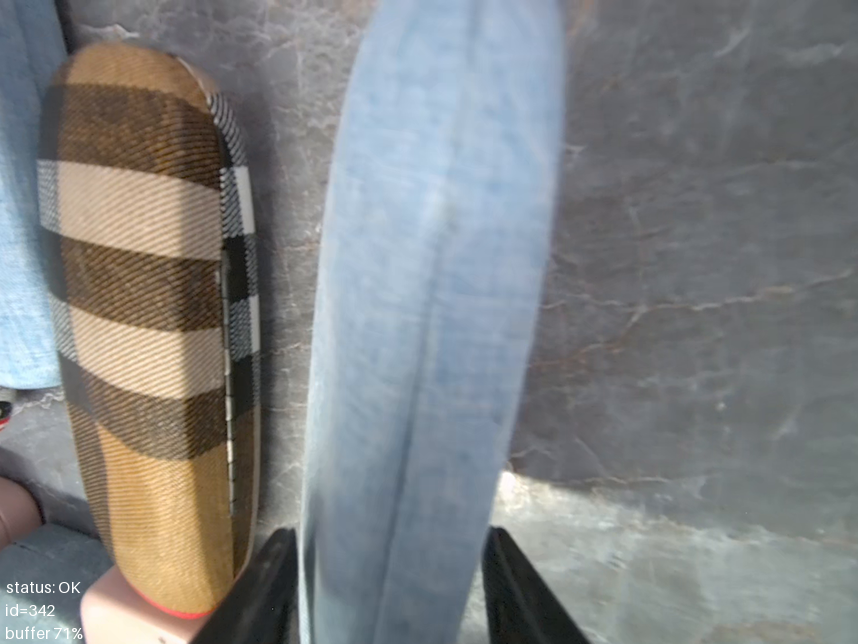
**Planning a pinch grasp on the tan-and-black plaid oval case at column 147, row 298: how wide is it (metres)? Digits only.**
0.055

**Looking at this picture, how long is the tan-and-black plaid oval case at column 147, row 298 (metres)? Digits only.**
0.147

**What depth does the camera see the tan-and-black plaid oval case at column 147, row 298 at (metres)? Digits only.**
0.089

